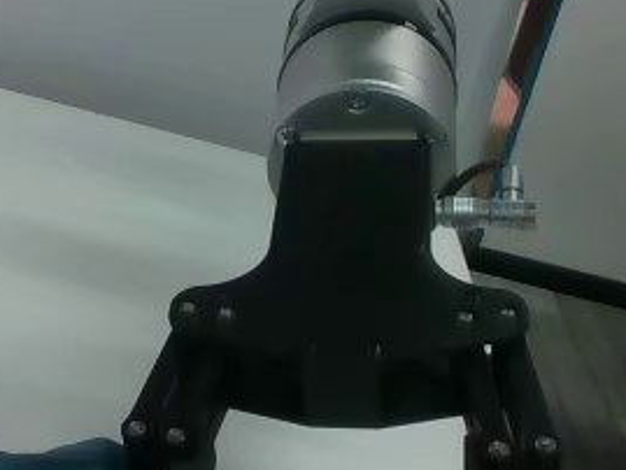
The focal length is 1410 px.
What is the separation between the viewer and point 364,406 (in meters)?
0.35

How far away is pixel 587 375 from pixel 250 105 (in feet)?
5.21

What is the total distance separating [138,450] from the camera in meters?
0.35

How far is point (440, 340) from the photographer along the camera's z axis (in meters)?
0.35

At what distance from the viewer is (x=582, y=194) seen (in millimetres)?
2453

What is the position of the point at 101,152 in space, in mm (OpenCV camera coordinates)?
(-115, -45, 767)

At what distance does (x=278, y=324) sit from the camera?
13.71 inches

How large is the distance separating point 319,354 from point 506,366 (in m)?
0.05

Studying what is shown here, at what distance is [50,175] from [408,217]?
397 mm

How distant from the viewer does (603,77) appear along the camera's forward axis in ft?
7.83

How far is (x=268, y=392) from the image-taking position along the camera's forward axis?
1.182 ft

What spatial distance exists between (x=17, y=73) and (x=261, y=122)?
15.3cm

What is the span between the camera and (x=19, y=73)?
0.85m

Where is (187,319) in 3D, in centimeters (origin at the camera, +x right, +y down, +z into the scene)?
(-3.1, 2.1, 35.4)

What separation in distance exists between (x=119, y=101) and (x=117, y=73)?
0.02 m

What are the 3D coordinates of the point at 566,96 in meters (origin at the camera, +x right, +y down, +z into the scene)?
(0.409, -0.227, 2.397)

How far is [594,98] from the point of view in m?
2.40

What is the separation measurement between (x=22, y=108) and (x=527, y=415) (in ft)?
1.71
